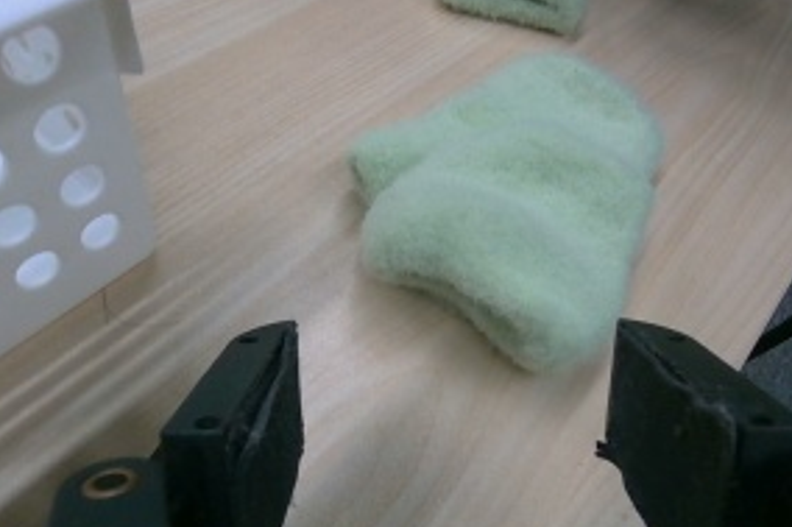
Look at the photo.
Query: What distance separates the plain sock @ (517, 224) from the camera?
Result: ~15.0 cm
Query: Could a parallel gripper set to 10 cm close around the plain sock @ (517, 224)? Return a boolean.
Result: true
